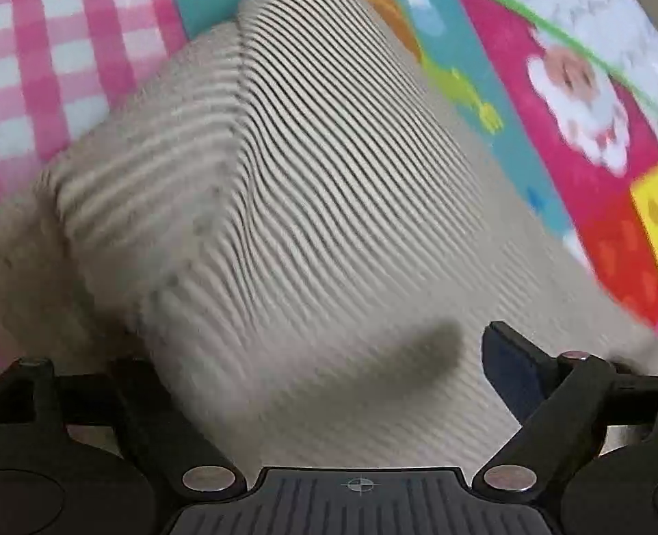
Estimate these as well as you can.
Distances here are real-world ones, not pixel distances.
Q: How far is it from pixel <418, 520> over to pixel <79, 305>?
A: 102 mm
Q: Is pixel <205, 475> more than 40 mm from where the picture was taken?
A: Yes
Q: Depth comparison between pixel <141, 82> and pixel <554, 144>: which is farther?
A: Pixel <554, 144>
Q: Order pixel <418, 520> and pixel <79, 305> by distance to the camera: which is closest?
A: Pixel <418, 520>
Q: What's the z-distance of pixel <522, 120> from the camera?
A: 280 mm
Q: Find the depth of pixel <390, 519>.
A: 59 mm
Q: What is the distance between pixel <522, 120> and pixel <205, 475>, measured point to point?
A: 277 mm
Q: How far do you reckon pixel <390, 519> is from pixel <141, 82>?
A: 173 mm
